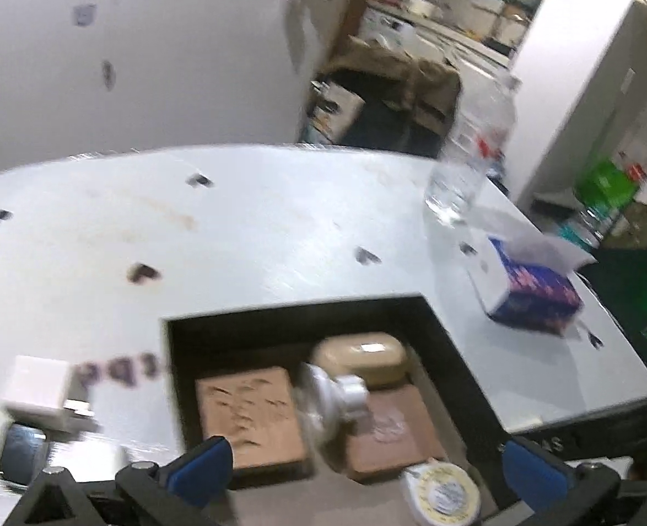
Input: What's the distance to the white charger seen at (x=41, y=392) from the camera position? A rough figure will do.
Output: 22 cm.
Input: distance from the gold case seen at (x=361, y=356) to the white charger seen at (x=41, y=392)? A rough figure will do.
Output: 23 cm.
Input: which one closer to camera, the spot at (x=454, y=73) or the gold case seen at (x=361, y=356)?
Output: The gold case seen at (x=361, y=356).
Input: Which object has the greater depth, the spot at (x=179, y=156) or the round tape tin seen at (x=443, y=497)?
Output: The spot at (x=179, y=156).
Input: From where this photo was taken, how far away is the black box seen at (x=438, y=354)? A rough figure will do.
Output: 29 cm.
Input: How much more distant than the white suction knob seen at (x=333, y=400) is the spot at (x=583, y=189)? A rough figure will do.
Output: 139 cm.
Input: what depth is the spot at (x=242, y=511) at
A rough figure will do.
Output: 22 cm.
